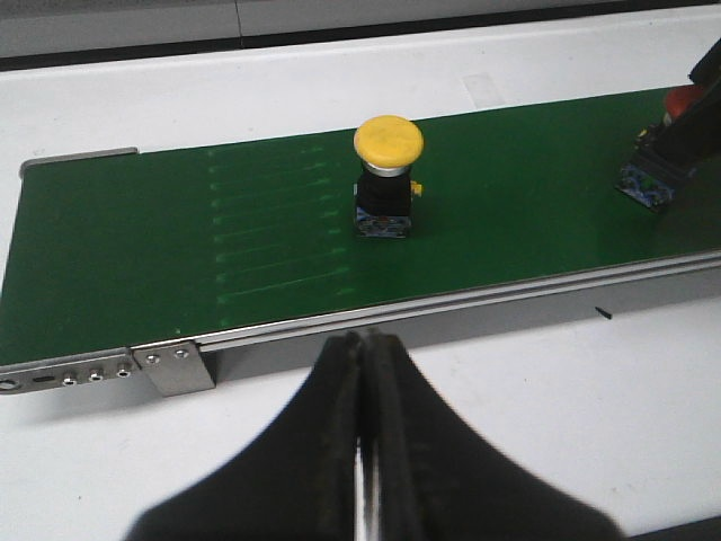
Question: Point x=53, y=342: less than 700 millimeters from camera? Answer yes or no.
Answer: Yes.

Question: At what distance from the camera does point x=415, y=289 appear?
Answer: Roughly 332 millimeters.

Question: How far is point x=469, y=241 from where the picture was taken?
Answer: Roughly 352 millimeters.

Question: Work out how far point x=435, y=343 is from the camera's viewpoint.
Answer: Roughly 390 millimeters.

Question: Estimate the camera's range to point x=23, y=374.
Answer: Roughly 300 millimeters.

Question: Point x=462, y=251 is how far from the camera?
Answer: Roughly 348 millimeters.

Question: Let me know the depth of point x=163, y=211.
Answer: Roughly 363 millimeters.

